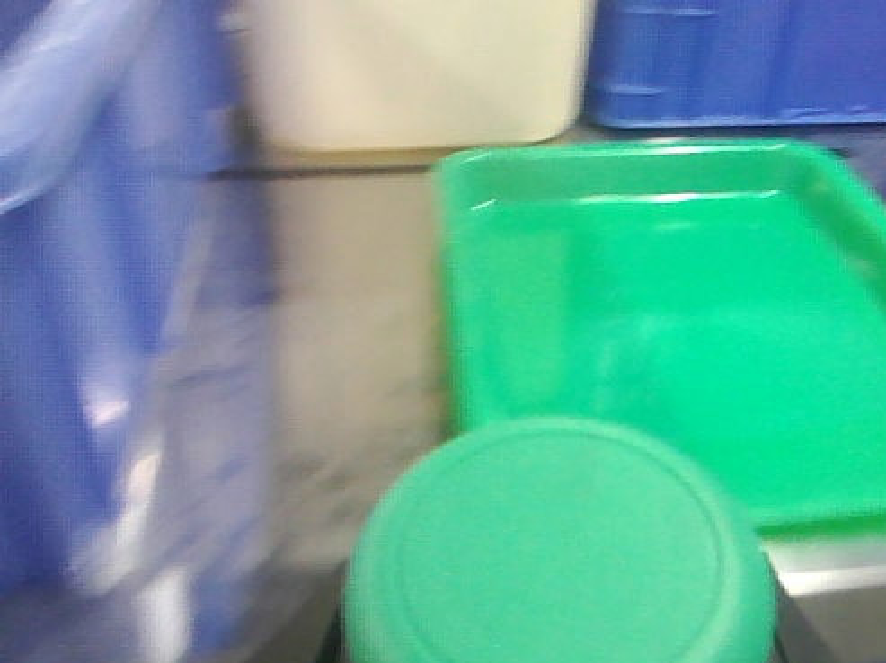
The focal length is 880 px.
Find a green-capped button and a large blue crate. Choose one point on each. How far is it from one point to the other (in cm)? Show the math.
Green-capped button: at (561, 606), depth ≈ 7.7 cm
Large blue crate: at (673, 61), depth ≈ 64.7 cm
Offset across the image ≈ 27.2 cm
Depth offset = 64.7 − 7.7 = 57.0 cm
Straight-line distance = √(offset across the image² + depth offset²) = √(27.2² + 57.0²) = 63.2 cm
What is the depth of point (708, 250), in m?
0.538
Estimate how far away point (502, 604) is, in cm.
7.7
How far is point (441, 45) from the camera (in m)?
0.579
